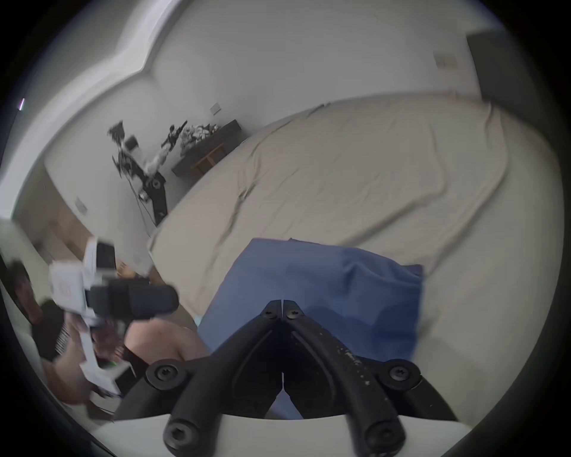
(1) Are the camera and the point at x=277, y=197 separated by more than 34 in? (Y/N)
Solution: N
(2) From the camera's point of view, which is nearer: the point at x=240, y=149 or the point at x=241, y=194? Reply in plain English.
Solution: The point at x=241, y=194 is closest.
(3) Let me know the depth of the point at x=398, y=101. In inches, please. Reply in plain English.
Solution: Around 22.5 in.
